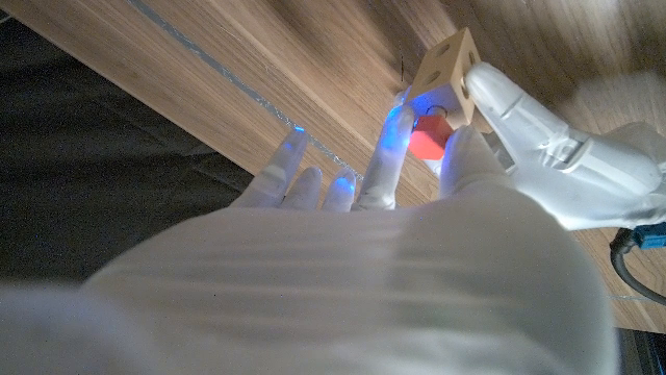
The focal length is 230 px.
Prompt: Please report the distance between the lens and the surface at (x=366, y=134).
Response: 35.4 centimetres

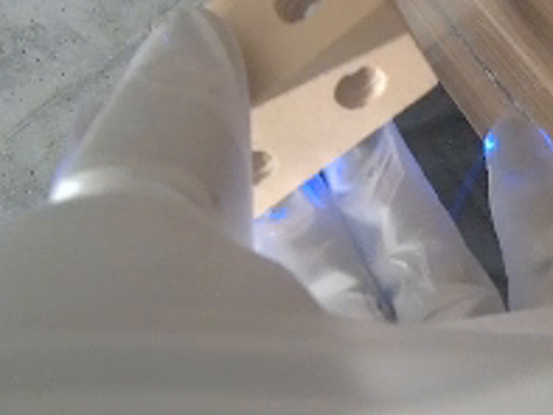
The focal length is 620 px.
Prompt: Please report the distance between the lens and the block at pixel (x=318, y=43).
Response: 14.6 centimetres

